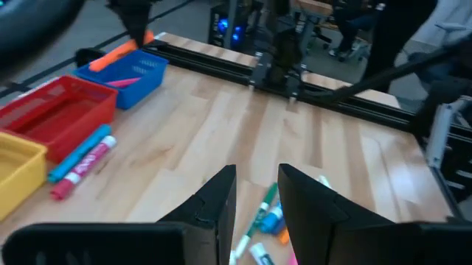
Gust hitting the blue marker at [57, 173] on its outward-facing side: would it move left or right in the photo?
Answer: Right
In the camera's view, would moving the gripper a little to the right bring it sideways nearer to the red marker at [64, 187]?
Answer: No
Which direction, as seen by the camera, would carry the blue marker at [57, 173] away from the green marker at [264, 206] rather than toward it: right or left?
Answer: Left
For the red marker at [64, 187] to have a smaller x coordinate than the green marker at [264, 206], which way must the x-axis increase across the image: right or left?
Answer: Right
